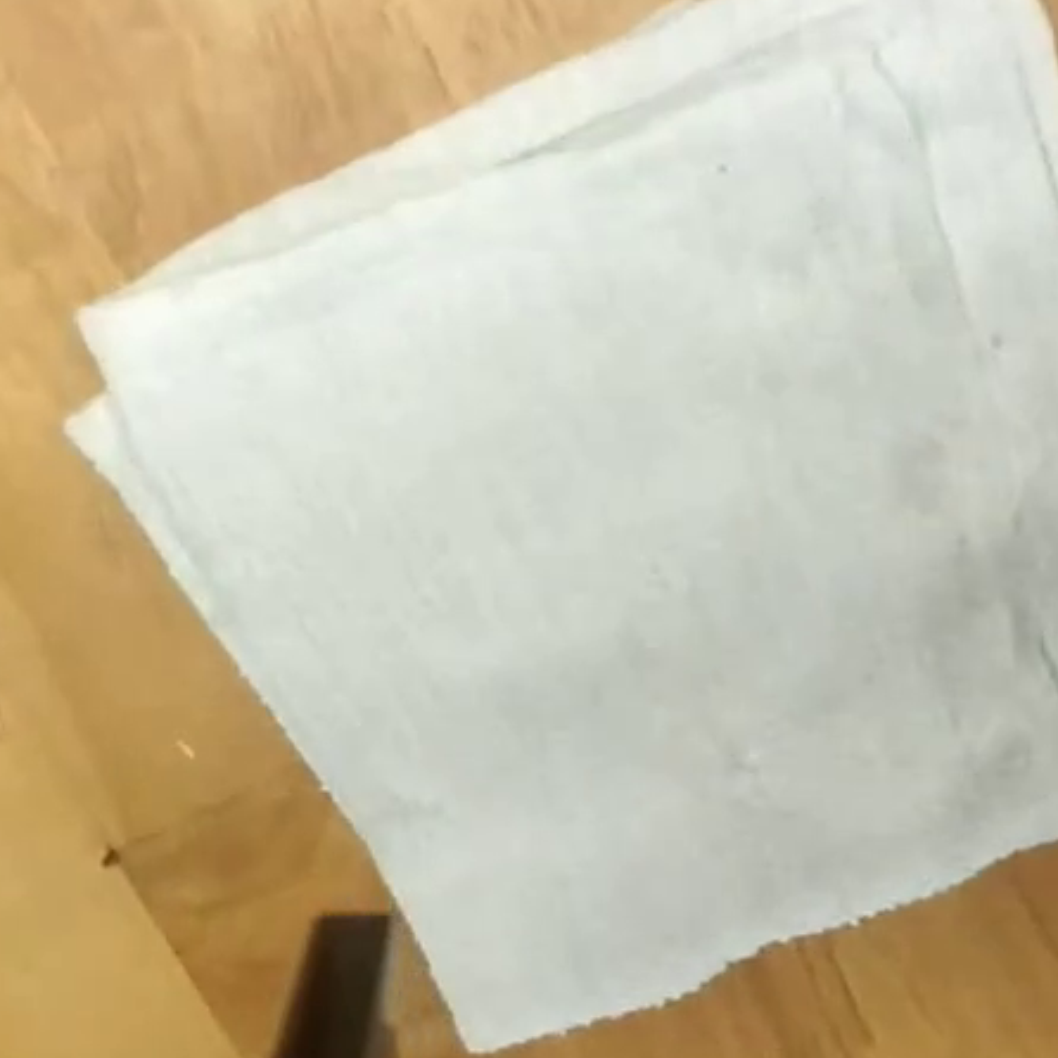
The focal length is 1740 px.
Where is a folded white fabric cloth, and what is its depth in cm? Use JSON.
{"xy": [653, 489], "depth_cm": 40.0}
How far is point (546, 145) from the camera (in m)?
0.374
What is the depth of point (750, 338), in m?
0.386
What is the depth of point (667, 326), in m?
0.386
